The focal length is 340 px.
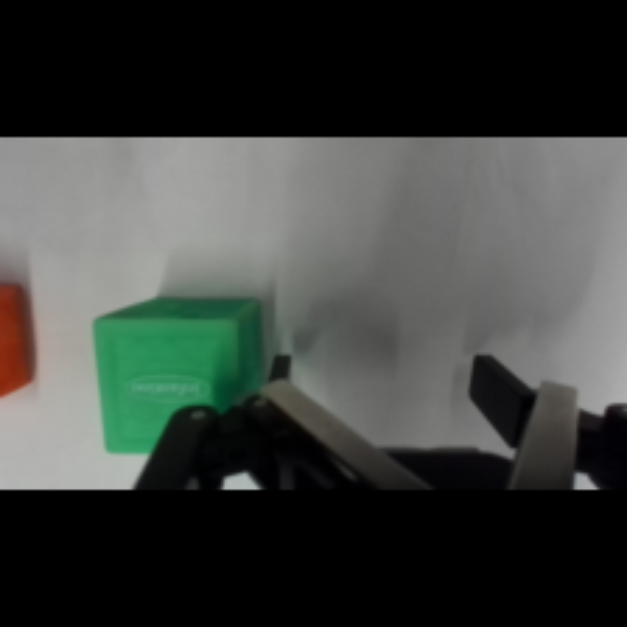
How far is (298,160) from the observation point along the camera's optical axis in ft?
0.528

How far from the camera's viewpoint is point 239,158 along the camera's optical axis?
0.528 feet

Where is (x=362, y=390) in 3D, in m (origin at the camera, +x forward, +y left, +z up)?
(0.179, -0.025, -0.039)

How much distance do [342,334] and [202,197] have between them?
9.6cm

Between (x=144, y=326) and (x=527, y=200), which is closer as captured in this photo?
(x=144, y=326)

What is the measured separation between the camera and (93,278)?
170mm

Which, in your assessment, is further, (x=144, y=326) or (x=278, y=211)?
(x=278, y=211)

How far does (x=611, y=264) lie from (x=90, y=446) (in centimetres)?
28.7

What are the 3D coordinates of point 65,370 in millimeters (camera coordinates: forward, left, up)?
(178, 131, -28)

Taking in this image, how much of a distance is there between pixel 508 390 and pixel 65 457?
222mm

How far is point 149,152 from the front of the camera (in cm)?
16.1

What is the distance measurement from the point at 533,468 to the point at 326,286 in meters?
0.116

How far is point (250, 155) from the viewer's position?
16.1 centimetres

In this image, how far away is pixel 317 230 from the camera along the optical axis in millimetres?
166

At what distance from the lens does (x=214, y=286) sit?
0.559 feet

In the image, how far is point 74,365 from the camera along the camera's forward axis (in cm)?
17.8

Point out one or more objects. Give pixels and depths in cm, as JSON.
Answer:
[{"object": "red block", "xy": [12, 337], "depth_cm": 16.7}, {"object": "green block", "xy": [180, 370], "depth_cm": 12.5}]
